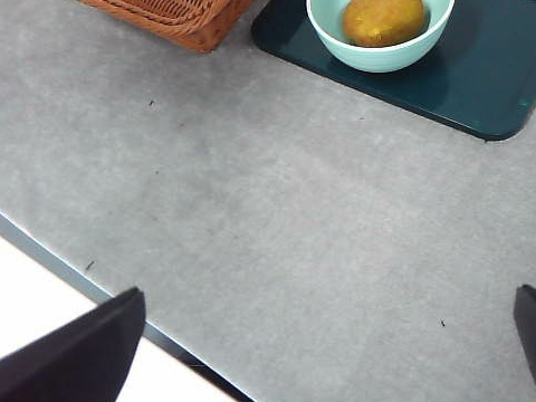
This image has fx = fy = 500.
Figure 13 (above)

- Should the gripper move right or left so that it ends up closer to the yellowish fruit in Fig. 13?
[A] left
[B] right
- B
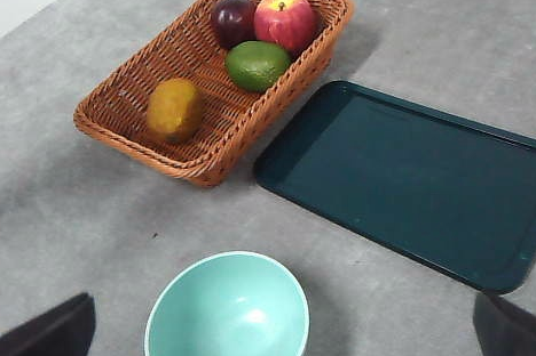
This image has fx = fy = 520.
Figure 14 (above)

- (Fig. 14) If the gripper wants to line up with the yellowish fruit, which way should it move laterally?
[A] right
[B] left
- B
